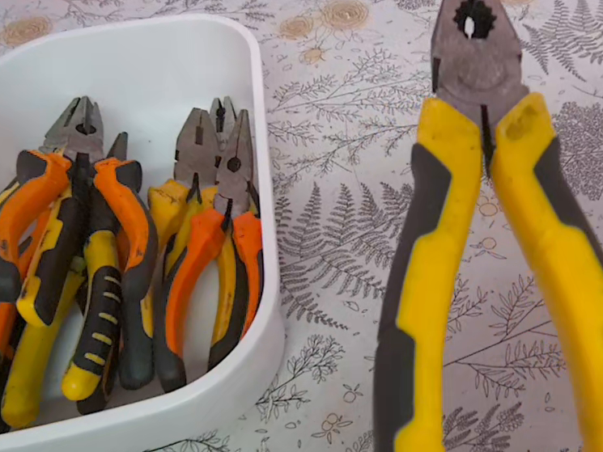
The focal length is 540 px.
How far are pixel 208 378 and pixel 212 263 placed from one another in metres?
0.121

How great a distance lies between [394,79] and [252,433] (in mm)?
248

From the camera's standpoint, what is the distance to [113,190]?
0.312m

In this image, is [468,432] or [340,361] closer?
[468,432]

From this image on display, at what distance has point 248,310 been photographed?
278 millimetres

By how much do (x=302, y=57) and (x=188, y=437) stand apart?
271 millimetres

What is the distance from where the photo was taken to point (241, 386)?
0.795 ft

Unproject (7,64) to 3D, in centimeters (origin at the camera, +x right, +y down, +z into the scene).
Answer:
(-16.5, -9.0, 37.5)

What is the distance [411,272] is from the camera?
8.3 cm

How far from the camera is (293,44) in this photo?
444mm

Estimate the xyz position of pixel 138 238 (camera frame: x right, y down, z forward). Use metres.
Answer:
(-0.072, 0.005, 0.285)

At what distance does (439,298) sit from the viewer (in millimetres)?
81

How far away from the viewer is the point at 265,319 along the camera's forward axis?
0.233m

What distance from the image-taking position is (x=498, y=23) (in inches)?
3.69

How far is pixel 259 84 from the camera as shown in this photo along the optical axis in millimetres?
316

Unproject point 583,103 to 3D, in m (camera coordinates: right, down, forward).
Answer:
(0.198, -0.081, 0.348)

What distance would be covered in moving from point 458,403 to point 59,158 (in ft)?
0.775

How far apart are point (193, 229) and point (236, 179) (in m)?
0.036

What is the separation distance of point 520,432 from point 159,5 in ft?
1.427
